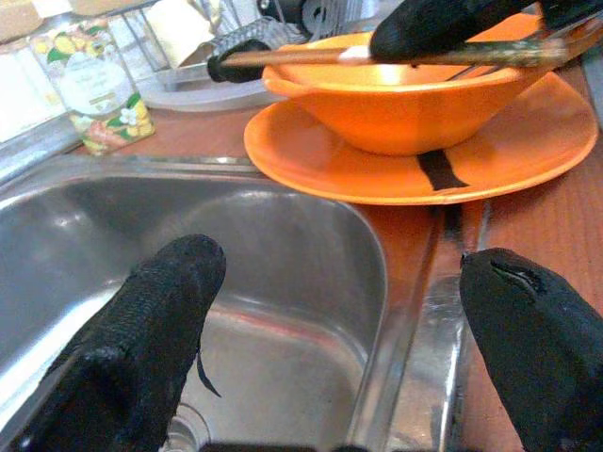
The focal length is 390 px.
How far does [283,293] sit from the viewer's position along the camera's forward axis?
13.09 inches

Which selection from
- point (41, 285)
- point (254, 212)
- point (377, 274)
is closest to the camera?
point (377, 274)

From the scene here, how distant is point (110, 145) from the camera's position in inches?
15.61

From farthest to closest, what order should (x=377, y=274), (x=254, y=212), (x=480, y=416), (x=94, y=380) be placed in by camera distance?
(x=254, y=212)
(x=377, y=274)
(x=480, y=416)
(x=94, y=380)

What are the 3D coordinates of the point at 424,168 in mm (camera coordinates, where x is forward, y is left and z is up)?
(219, -69, 35)

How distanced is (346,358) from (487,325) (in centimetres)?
24.5

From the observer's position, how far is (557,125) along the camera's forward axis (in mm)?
224

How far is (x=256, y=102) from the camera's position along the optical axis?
0.411 m

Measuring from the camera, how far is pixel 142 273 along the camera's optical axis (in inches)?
2.95

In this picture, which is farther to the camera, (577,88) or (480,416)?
(577,88)

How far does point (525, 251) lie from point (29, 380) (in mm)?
421

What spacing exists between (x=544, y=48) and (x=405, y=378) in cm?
14.4

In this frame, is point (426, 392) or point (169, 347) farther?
point (426, 392)

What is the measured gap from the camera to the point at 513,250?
17.3 cm

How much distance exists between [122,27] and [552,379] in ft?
1.982

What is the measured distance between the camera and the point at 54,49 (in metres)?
0.341

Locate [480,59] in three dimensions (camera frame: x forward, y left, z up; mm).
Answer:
(171, -79, 77)

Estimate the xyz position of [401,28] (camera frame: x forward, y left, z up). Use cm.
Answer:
(17.9, -4.6, 9.5)

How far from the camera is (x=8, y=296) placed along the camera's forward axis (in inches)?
13.55

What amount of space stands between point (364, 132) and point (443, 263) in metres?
0.082

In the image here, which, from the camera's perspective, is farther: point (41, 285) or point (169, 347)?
point (41, 285)

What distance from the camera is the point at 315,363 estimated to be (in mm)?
323

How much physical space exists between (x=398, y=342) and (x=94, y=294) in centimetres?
36.2
